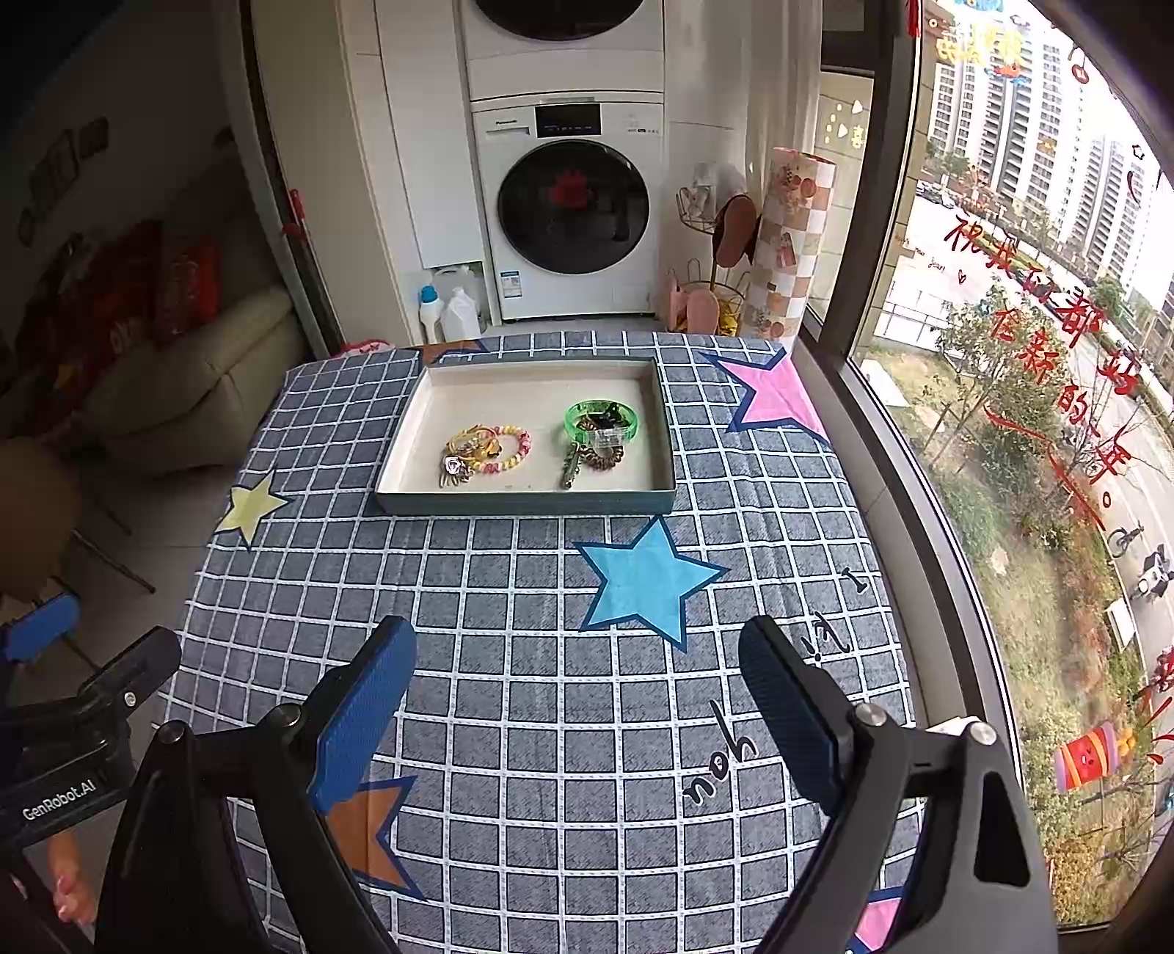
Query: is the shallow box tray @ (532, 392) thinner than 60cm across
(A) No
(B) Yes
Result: B
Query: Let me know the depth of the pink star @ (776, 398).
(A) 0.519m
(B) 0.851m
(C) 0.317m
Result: A
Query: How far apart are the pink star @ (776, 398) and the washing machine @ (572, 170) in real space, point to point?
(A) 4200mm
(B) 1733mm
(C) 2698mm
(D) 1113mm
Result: D
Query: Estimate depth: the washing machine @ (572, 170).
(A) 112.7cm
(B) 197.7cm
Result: A
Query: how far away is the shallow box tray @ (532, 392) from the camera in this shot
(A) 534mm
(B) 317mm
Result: A
